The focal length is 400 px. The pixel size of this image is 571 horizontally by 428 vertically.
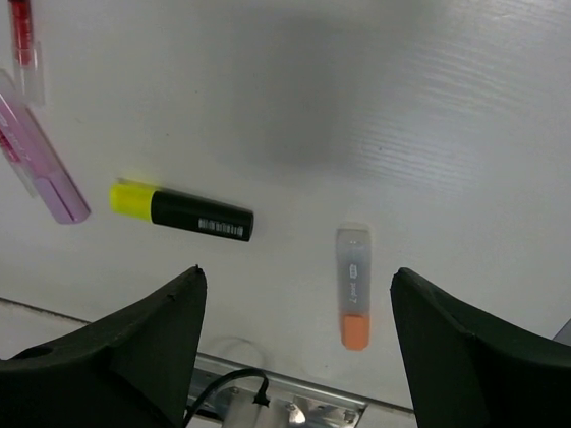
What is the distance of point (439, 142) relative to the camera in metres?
0.235

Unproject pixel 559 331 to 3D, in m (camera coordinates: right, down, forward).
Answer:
(0.214, 0.092, 0.299)

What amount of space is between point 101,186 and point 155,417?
0.251 meters

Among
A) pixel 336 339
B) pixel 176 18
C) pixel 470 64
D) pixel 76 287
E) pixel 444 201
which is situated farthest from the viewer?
pixel 76 287

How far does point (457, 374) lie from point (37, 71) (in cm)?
29.7

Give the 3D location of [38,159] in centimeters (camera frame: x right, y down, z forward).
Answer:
(-17.9, -4.0, 29.6)

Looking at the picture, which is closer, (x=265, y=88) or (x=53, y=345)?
(x=53, y=345)

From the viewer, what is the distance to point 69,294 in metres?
0.402

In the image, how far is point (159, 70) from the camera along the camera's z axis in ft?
0.814

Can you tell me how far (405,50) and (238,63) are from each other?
3.72 inches

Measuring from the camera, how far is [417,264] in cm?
29.0

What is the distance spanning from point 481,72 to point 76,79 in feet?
0.810

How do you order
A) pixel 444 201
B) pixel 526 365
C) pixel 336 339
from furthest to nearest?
pixel 336 339 → pixel 444 201 → pixel 526 365

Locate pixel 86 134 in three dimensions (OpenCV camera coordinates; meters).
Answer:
(-0.140, -0.056, 0.288)

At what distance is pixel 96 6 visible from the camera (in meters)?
0.235

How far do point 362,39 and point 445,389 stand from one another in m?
0.181

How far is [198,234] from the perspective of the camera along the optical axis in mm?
319

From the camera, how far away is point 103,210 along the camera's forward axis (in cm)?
32.7

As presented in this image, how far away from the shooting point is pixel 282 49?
225 mm

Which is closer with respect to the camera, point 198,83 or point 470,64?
point 470,64

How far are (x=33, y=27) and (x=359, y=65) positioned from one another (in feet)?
0.656

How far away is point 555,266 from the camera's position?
26.6cm

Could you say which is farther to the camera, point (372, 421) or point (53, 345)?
point (372, 421)
